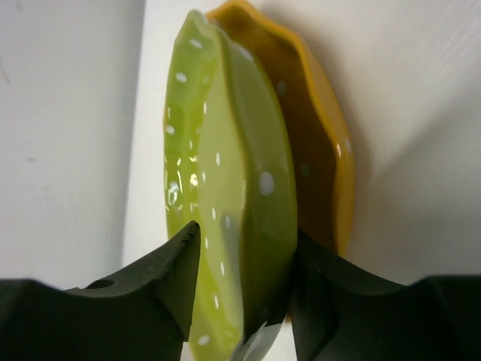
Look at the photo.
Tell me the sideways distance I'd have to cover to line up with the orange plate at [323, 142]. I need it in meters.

right 0.034 meters

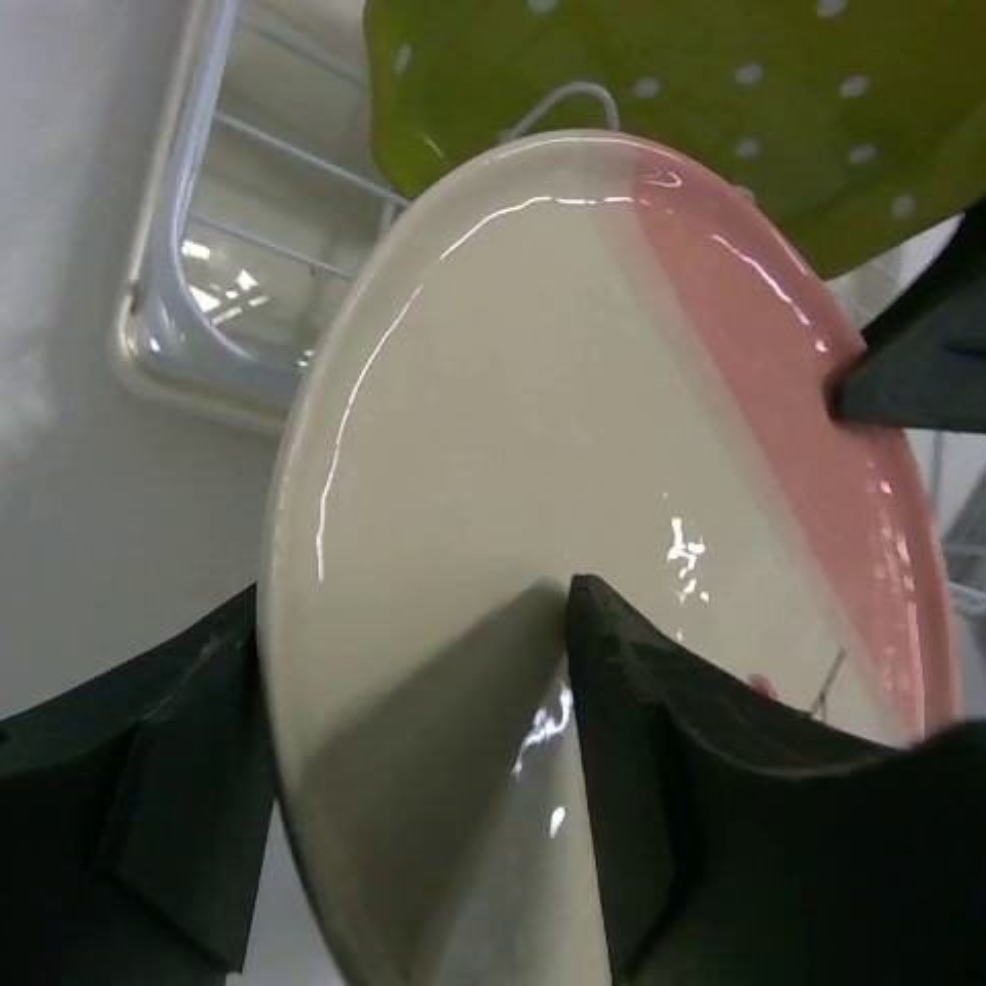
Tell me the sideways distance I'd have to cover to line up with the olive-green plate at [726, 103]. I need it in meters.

right 0.081 meters

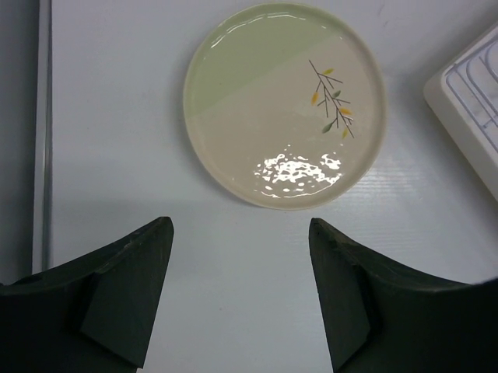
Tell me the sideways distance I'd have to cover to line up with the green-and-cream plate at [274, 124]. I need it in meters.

right 0.029 meters

